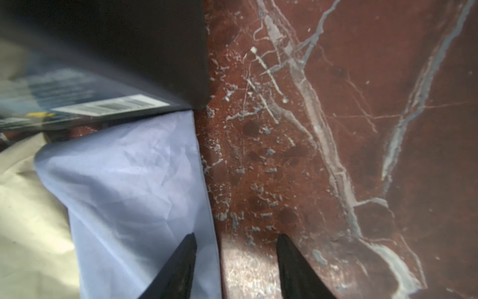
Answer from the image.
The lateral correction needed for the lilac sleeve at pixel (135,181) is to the left.
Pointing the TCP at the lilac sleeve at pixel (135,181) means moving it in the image up.
